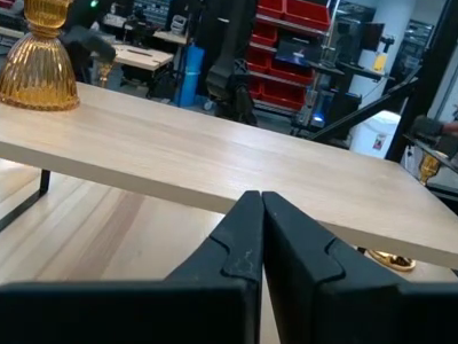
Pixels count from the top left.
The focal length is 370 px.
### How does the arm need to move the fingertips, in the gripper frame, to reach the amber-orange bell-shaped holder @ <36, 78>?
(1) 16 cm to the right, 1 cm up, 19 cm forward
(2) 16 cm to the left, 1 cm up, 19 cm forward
2

